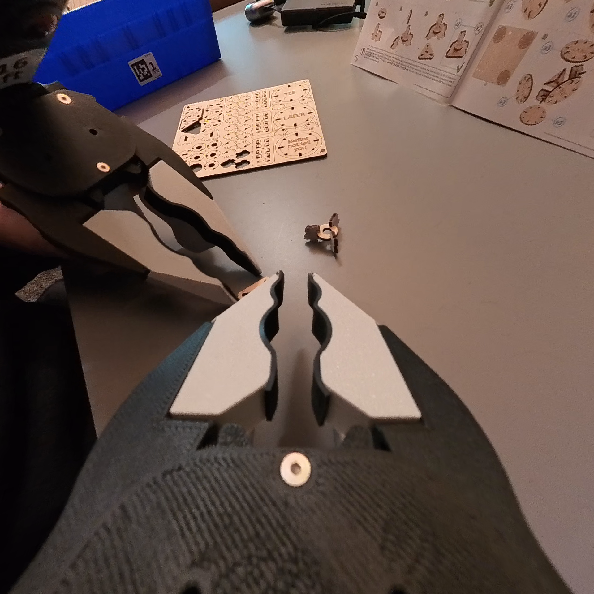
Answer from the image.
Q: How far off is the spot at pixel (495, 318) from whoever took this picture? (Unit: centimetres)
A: 16.4
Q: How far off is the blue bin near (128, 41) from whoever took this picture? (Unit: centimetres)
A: 35.6
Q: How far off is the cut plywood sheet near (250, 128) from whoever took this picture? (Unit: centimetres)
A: 31.4
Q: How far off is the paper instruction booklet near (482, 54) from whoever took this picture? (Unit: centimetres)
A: 25.0
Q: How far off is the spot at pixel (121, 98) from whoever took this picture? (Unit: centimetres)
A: 39.2
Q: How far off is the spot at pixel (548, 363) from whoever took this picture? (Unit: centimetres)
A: 14.7
